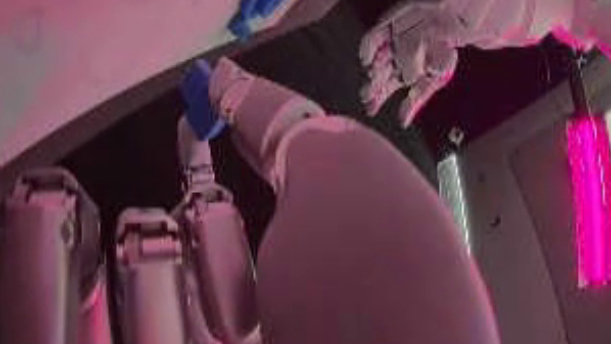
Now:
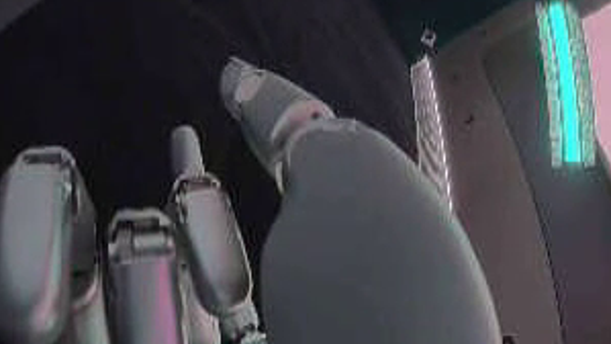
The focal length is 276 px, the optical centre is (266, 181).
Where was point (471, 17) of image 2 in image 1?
[498, 115]
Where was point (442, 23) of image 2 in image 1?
[470, 122]
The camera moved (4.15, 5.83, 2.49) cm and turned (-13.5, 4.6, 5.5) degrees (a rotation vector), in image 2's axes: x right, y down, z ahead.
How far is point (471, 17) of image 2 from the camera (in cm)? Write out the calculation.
In image 1: (498, 115)
Lens distortion: too large to triangulate
Depth by eye ~ 236.3 cm
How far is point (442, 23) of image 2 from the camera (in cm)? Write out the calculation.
In image 1: (470, 122)
Lens distortion: too large to triangulate
Depth by eye ~ 247.3 cm
